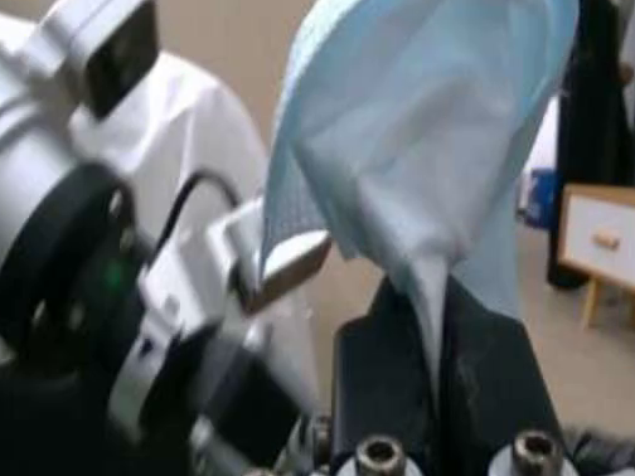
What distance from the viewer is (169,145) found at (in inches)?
22.07

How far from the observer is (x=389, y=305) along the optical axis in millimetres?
124

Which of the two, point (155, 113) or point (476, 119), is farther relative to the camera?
point (155, 113)

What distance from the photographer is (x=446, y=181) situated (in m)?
0.12

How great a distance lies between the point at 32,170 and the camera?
249 millimetres

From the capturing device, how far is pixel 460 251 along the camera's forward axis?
0.398 feet

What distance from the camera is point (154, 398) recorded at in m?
0.23

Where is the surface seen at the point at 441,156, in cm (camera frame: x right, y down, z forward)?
(2.5, -1.2, 12.3)

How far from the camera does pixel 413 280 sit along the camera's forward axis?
11.8 cm

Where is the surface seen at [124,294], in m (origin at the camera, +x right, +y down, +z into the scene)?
(-0.075, 0.017, 0.247)

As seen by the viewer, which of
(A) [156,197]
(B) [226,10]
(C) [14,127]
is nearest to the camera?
(C) [14,127]

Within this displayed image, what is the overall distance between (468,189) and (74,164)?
18.6 centimetres

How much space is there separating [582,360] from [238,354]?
1811mm

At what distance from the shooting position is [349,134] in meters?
0.12

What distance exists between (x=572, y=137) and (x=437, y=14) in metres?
2.57

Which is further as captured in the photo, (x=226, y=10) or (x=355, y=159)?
(x=226, y=10)

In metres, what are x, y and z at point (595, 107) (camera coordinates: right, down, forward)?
(1.110, -0.390, 2.412)

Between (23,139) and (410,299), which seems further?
(23,139)

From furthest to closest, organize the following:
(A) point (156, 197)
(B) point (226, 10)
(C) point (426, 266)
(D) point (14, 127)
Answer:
(B) point (226, 10) > (A) point (156, 197) > (D) point (14, 127) > (C) point (426, 266)

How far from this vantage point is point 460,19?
0.12 metres

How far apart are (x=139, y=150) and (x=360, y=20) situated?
18.12 inches

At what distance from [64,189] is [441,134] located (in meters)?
0.17

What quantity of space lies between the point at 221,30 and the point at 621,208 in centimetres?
251.2
